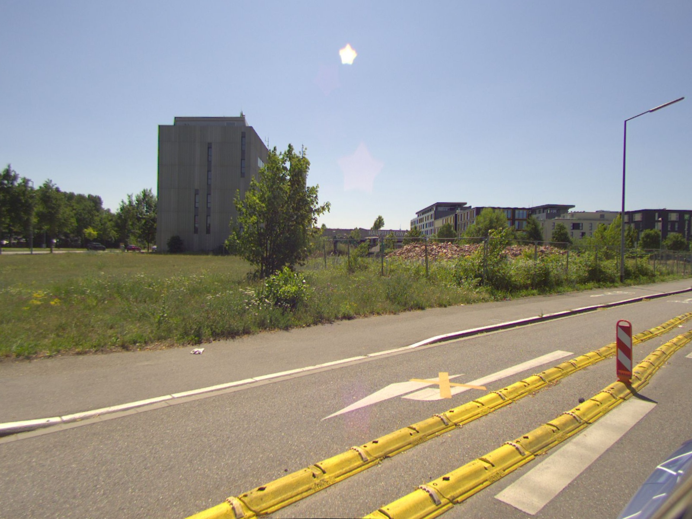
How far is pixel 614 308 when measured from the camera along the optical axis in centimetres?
1321

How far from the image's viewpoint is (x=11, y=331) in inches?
235

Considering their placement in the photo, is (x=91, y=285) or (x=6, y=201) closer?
(x=91, y=285)

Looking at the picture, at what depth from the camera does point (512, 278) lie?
15.7 metres

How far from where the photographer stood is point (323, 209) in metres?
16.8

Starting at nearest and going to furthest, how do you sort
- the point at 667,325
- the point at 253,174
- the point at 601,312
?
the point at 667,325 < the point at 601,312 < the point at 253,174

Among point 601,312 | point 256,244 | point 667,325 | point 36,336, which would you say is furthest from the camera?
point 256,244

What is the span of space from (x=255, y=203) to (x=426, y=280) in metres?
7.37

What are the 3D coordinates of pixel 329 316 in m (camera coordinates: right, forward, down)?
(-0.35, 8.97, 1.14)

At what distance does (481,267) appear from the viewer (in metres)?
14.8

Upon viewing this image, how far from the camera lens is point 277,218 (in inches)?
649

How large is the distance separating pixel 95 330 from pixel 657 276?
31.5m

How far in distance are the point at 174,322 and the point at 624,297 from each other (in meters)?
15.5

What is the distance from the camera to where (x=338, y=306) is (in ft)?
30.4

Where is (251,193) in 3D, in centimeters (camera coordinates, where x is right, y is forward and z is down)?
(-359, 1605, -242)

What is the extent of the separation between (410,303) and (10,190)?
56587mm

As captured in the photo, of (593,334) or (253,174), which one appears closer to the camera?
(593,334)

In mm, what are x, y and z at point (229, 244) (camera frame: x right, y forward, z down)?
(-4343, 15730, -554)

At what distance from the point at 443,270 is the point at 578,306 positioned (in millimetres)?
5289

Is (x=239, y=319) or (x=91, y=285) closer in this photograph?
(x=239, y=319)

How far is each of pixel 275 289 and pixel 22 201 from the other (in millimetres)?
55791

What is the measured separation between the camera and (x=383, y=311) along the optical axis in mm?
10193

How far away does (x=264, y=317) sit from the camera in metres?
8.09
